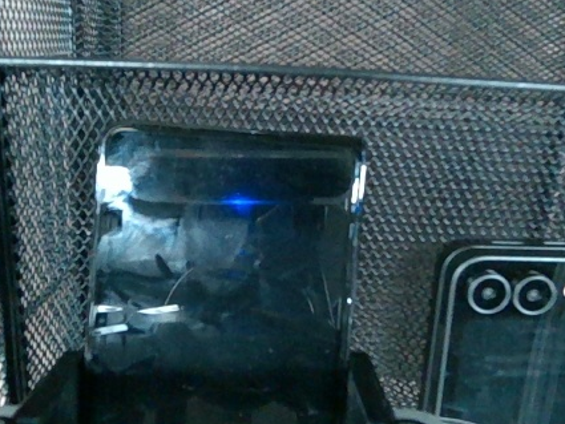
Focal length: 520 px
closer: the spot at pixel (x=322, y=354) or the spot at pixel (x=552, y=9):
The spot at pixel (x=322, y=354).
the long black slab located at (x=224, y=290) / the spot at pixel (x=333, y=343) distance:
33 mm.
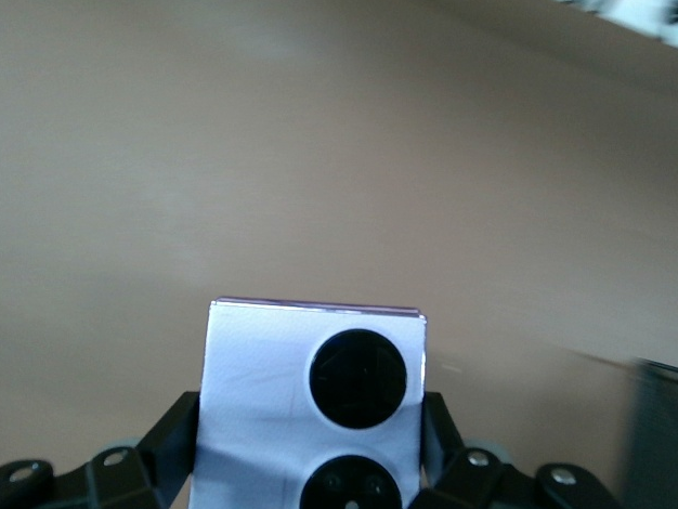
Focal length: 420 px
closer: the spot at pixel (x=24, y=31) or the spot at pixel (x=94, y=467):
The spot at pixel (x=94, y=467).
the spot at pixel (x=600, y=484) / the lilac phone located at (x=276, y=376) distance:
96 mm.
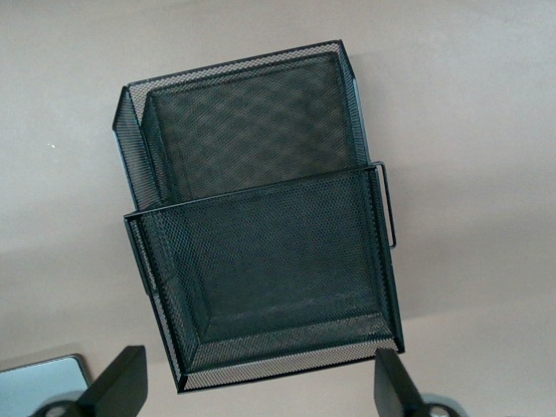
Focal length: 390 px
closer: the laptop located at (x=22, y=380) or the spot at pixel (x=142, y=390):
The spot at pixel (x=142, y=390).
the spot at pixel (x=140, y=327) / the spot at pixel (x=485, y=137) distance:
545 mm.
